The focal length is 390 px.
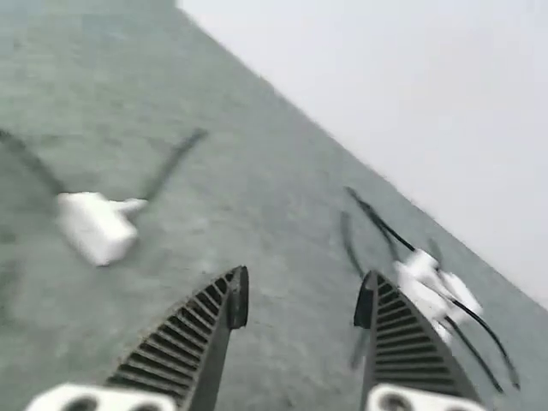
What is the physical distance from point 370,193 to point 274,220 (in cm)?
18.4

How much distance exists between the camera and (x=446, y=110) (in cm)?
49.1

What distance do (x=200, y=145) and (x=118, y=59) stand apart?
132 mm

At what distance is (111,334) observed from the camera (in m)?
0.254

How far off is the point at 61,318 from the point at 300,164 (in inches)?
12.25

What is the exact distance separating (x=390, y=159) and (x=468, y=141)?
101 millimetres

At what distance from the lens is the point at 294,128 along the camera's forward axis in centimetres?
52.2

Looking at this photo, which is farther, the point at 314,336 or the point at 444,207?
the point at 444,207

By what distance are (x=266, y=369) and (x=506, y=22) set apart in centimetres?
43.3

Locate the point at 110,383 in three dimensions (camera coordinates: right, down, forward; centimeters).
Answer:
(-3.4, 3.5, 7.6)

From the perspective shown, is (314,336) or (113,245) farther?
(314,336)

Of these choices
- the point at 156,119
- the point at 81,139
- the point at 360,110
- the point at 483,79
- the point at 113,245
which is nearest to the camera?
the point at 113,245

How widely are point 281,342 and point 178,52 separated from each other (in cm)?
36.8

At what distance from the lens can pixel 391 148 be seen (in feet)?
1.783

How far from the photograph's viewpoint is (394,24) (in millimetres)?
461

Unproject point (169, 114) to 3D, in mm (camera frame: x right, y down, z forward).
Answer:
(-119, -96, 406)

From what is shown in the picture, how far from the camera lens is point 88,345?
243mm

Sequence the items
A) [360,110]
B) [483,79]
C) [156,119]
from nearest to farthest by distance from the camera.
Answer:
[156,119], [483,79], [360,110]

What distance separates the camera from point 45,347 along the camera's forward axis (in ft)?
0.757

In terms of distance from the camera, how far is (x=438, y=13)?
1.444 feet

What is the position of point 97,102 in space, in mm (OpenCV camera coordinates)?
(-174, -98, 364)

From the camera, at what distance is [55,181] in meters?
0.294

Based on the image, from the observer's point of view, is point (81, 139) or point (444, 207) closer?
point (81, 139)
